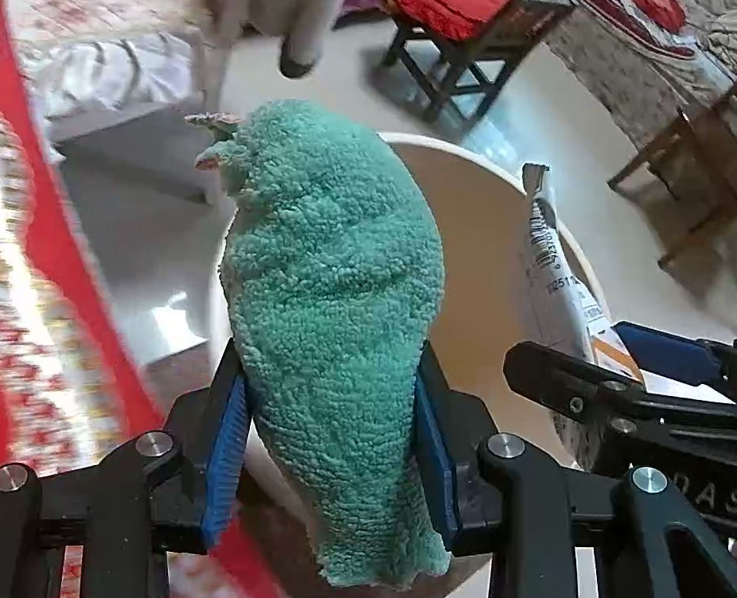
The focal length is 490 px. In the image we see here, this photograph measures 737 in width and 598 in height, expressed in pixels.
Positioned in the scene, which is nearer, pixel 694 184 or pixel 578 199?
pixel 578 199

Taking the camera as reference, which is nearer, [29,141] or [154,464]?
[154,464]

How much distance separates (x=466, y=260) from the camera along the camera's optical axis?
1.332 ft

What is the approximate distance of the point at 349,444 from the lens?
10.0 cm

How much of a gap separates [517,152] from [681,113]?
582 millimetres

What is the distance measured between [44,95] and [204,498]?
66.5cm

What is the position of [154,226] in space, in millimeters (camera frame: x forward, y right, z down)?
(971, -455, -149)

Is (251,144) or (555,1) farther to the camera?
(555,1)

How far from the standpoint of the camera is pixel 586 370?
0.449ft

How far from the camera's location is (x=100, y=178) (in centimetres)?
95.8

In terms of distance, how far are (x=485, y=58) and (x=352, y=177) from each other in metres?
1.333

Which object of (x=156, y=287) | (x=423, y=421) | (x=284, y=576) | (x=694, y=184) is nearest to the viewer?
(x=423, y=421)

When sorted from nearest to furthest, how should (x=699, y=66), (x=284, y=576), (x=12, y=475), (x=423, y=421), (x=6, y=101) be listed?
(x=12, y=475) < (x=423, y=421) < (x=6, y=101) < (x=284, y=576) < (x=699, y=66)

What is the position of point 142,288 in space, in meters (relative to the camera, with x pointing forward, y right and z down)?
(0.915, -0.453, -0.014)

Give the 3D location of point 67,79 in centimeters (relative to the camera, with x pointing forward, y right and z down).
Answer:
(52.4, -40.6, -28.8)

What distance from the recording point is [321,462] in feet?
0.331

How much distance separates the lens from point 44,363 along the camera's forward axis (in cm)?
15.0

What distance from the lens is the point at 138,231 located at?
0.952 meters

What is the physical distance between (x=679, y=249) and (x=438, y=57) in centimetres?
110.8

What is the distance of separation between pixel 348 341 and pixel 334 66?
1.443 m

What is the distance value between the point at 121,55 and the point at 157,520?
0.695 meters

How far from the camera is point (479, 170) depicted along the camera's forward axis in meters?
0.338

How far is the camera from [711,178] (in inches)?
49.78
